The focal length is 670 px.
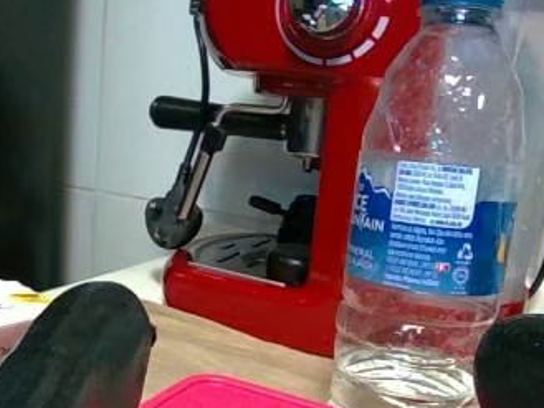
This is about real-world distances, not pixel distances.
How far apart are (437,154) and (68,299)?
0.166 m

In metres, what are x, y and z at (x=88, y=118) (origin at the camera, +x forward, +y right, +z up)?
(0.786, -0.212, 0.098)

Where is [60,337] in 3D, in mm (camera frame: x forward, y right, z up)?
(77, -25, -16)

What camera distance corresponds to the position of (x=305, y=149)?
0.531m

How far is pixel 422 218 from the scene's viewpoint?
0.232m

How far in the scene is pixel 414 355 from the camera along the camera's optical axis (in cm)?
23.9

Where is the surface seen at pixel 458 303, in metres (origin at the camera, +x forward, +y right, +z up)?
(0.234, 0.066, -0.035)

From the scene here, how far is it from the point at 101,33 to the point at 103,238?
232 millimetres

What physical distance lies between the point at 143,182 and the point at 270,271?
1.069 feet

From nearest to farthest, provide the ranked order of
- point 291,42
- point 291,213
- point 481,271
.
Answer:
point 481,271
point 291,42
point 291,213

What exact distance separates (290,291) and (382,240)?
227mm

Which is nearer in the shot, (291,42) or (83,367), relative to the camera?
(83,367)

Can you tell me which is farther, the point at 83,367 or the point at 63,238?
the point at 63,238

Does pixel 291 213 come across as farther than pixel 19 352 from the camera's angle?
Yes

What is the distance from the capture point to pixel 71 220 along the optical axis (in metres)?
0.803

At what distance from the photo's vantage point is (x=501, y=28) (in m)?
0.253

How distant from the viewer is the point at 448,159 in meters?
0.229

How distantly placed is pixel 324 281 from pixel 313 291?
1.0 centimetres

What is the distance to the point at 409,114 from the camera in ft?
0.782

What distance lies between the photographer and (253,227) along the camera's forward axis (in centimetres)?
70.7

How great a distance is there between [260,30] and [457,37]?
229 mm

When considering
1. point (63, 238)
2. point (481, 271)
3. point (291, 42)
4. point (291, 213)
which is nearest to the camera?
point (481, 271)

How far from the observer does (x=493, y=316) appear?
246 mm
